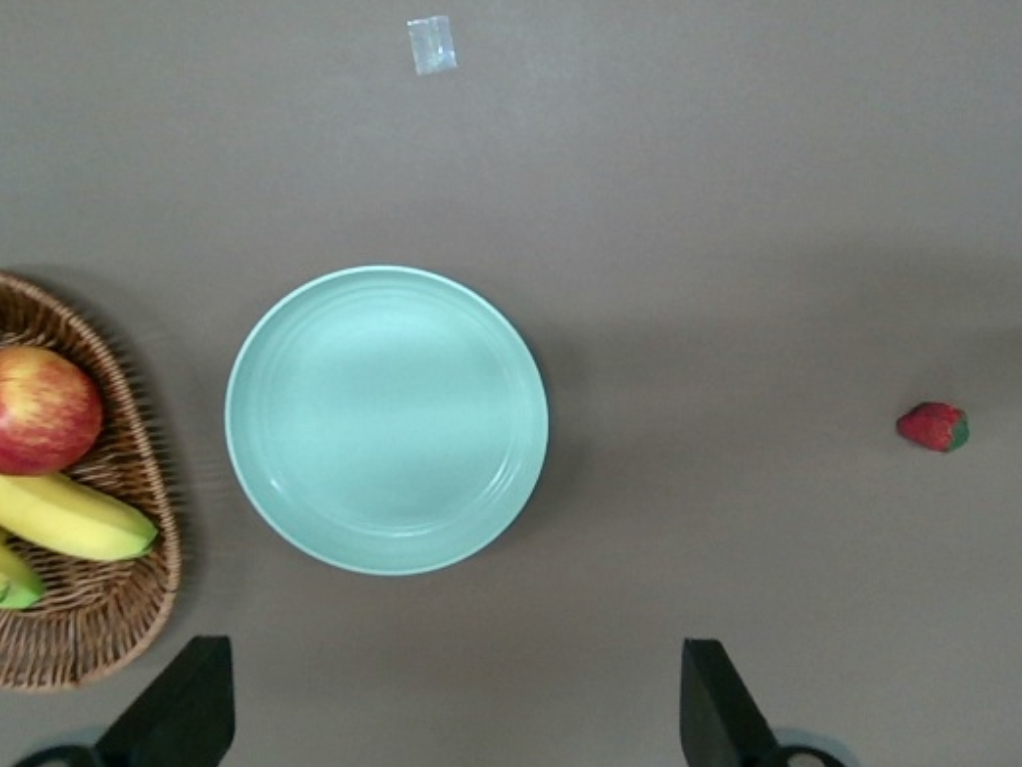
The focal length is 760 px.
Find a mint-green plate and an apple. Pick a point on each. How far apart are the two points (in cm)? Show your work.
Mint-green plate: pixel (390, 409), depth ≈ 48.3 cm
Apple: pixel (24, 409), depth ≈ 40.7 cm
Difference in the image plane ≈ 18.7 cm
Depth difference = 48.3 − 40.7 = 7.6 cm
Distance = √(difference in the image plane² + depth difference²) = √(18.7² + 7.6²) = 20.2 cm
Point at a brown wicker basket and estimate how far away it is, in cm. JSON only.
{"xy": [102, 613], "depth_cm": 50.3}
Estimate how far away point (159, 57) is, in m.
0.439
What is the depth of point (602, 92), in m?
0.447
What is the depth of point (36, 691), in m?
0.489
